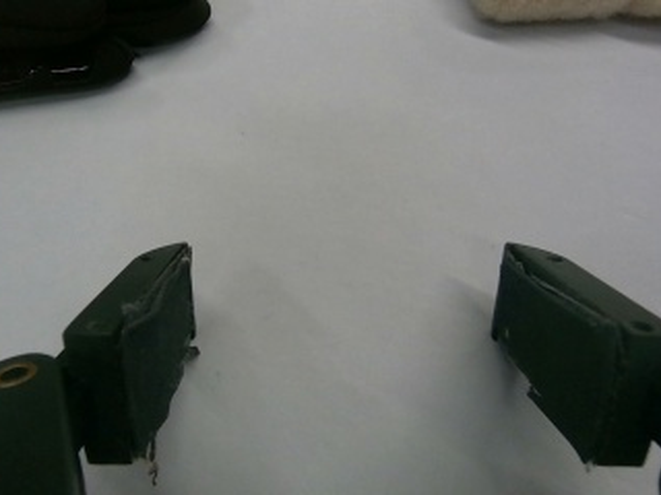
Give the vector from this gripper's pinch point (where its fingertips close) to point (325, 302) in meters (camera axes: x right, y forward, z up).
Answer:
(-0.004, 0.013, -0.009)

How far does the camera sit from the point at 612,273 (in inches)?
5.43

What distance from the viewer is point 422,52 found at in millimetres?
182

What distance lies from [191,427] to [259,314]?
3.3 cm

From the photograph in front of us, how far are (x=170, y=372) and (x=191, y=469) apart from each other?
37 millimetres

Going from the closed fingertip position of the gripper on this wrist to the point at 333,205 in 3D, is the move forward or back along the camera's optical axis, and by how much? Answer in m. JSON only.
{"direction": "forward", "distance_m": 0.030}

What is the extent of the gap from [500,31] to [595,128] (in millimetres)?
59

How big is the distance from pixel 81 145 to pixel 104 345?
0.364 ft

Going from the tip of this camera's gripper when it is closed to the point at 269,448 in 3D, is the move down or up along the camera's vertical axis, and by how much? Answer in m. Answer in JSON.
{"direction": "down", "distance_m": 0.041}

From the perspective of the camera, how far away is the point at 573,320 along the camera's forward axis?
7.4 cm

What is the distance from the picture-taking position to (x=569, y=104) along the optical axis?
17.4 cm

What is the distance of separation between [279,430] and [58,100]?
13.8 centimetres

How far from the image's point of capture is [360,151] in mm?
154

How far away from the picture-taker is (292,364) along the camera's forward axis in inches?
4.58

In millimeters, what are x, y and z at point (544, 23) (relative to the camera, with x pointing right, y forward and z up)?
(92, 198, 97)

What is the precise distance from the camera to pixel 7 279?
12.1 centimetres

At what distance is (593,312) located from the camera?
7.1 centimetres

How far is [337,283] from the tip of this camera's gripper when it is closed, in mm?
17

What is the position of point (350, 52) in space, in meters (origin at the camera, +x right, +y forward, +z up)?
(0.008, 0.179, 0.078)

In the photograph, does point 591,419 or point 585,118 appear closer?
point 591,419

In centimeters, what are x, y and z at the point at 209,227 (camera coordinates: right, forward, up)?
(-3.7, 13.5, 0.6)

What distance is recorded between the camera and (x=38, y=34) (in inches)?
6.10

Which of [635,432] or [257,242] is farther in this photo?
[257,242]

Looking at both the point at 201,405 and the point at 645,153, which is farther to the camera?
the point at 645,153

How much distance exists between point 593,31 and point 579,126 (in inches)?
2.40

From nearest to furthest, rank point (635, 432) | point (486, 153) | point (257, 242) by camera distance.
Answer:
point (635, 432), point (257, 242), point (486, 153)

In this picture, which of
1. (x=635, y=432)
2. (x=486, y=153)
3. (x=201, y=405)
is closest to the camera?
(x=635, y=432)
